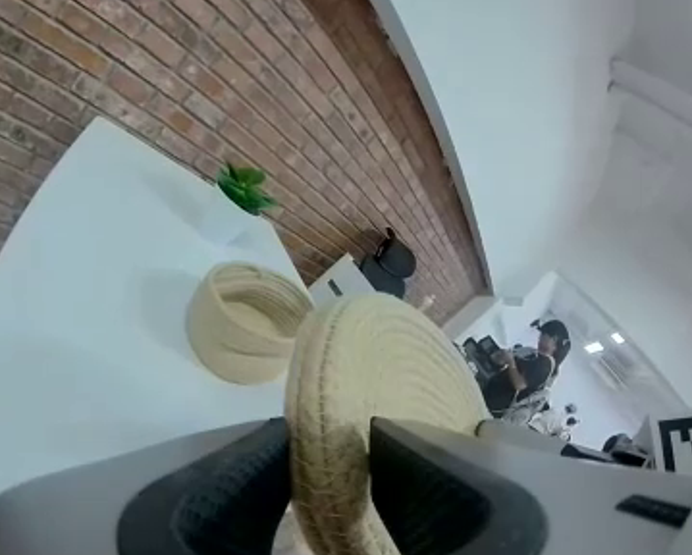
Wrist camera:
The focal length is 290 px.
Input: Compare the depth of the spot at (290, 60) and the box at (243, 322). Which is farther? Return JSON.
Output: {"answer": "spot at (290, 60)"}
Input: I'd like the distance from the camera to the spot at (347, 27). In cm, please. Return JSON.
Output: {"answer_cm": 68.3}
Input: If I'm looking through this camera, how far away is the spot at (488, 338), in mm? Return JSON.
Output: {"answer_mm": 2619}
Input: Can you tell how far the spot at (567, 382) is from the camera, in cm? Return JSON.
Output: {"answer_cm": 316.1}
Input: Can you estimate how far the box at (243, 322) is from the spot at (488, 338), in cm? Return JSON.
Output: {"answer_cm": 279.7}
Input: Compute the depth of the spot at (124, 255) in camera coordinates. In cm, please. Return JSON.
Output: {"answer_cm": 32.3}
